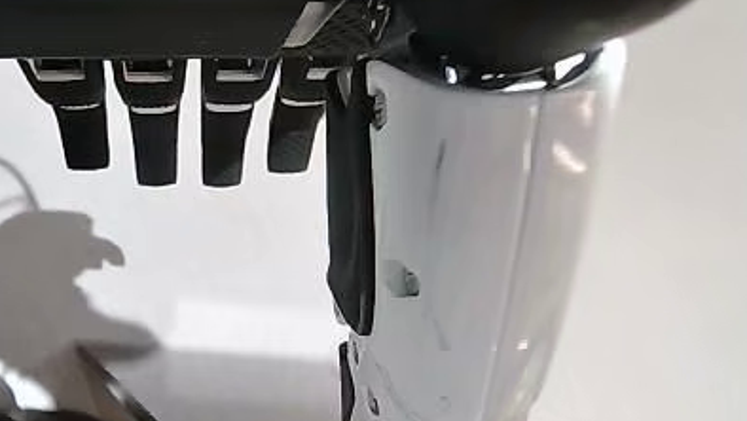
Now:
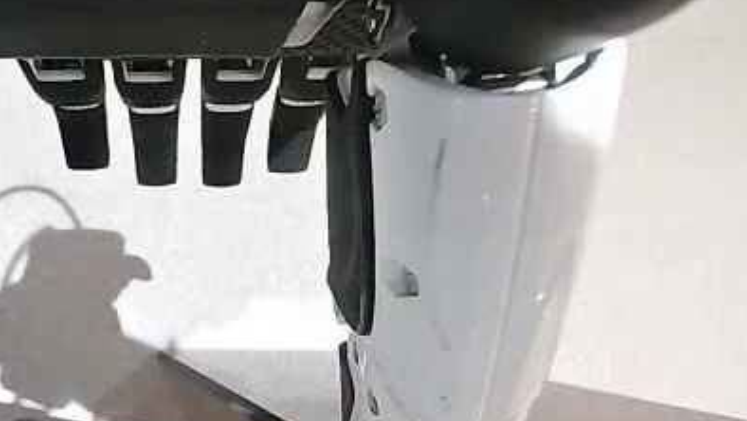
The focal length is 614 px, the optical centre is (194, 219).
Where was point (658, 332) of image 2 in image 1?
[583, 391]
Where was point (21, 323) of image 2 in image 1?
out of view
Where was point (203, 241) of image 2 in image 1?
[158, 238]
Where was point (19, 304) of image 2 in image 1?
out of view
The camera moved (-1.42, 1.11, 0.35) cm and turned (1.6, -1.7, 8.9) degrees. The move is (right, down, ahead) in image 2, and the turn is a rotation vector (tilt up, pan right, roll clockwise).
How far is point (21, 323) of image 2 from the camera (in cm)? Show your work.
Same point in image 1: out of view, so can't triangulate
Depth by eye ≈ 35.1 cm
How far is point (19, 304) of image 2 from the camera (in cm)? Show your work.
Same point in image 1: out of view, so can't triangulate
Depth by eye ≈ 35.2 cm
